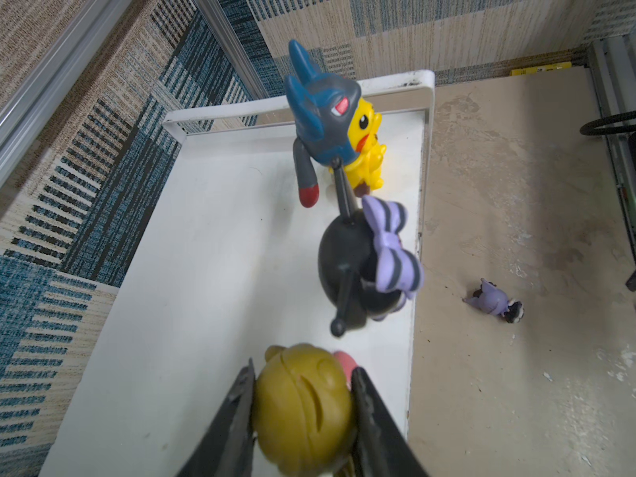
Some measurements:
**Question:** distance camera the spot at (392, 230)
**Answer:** about 0.085 metres

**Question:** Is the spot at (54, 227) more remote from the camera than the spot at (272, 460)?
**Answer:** yes

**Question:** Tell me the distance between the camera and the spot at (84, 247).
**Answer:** about 0.399 metres

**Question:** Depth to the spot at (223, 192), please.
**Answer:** about 0.192 metres

